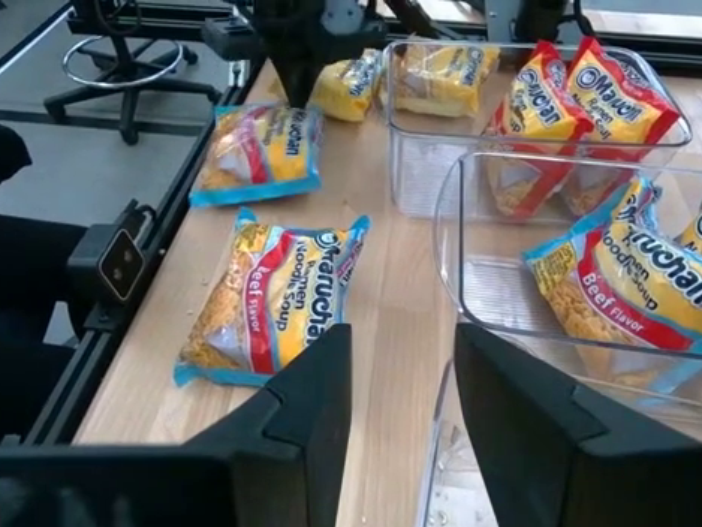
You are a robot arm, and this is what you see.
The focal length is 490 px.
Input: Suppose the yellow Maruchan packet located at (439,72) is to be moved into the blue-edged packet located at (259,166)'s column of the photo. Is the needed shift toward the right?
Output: No
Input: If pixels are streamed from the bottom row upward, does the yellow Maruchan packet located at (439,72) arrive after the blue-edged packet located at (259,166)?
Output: Yes
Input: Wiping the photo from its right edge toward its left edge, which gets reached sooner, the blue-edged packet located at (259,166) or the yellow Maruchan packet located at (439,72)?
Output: The yellow Maruchan packet
